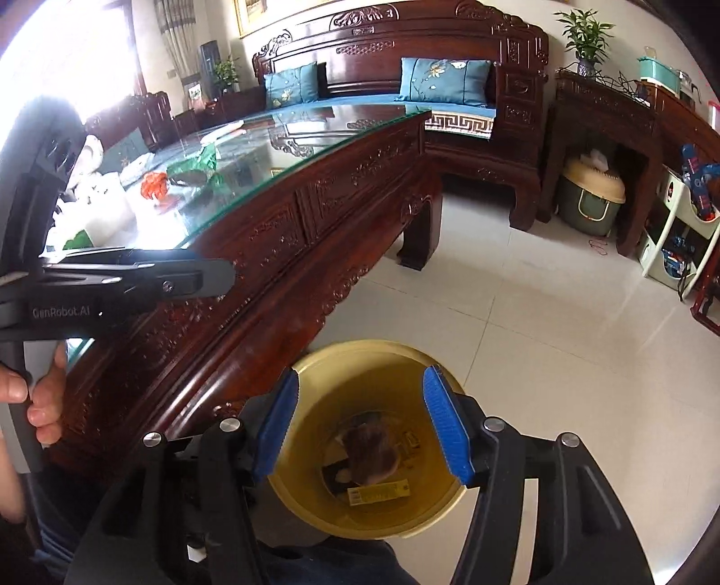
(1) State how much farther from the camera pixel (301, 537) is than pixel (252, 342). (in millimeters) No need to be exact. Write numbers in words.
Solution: Eighty-eight millimetres
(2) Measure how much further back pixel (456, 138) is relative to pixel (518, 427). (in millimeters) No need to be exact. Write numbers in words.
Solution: Three hundred seventy-four millimetres
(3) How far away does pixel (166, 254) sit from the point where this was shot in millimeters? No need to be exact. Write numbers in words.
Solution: One hundred fifty-eight millimetres
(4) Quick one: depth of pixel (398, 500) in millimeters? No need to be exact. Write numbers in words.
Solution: Four hundred twenty-five millimetres
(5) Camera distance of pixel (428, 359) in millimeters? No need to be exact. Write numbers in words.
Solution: Three hundred eighty-six millimetres
